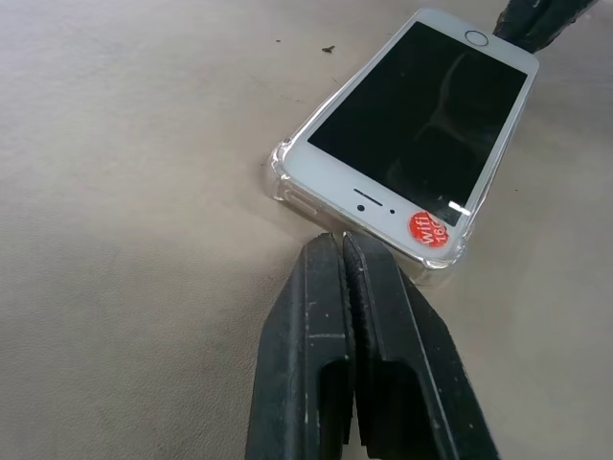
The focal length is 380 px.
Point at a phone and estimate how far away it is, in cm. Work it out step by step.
Location: (397, 157)
Edge pixels: (336, 93), (495, 169)
Apparent size = √((495 - 336)² + (169 - 93)²) = 176 px
True size ≈ 5.7 cm
Depth = focal length × true size / apparent size = 380 × 5.7 / 176 = 12.3 cm
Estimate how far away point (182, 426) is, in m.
0.077
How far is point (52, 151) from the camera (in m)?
0.104
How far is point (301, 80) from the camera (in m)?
0.138
